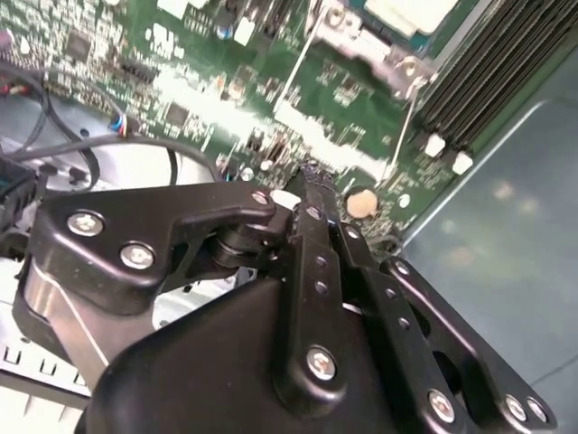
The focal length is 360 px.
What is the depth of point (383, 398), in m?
0.071
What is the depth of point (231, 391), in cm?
5.7
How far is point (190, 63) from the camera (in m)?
0.188
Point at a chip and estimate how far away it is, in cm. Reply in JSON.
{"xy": [79, 42], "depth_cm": 18.4}
